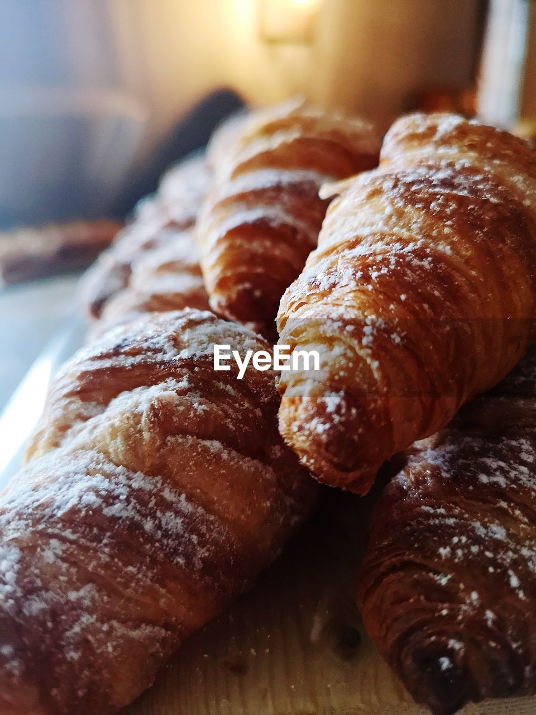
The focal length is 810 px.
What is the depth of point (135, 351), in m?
0.269
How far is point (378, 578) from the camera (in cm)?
23.3
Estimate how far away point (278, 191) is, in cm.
33.7
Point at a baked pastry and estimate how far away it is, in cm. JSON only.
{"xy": [272, 202], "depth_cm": 33.3}
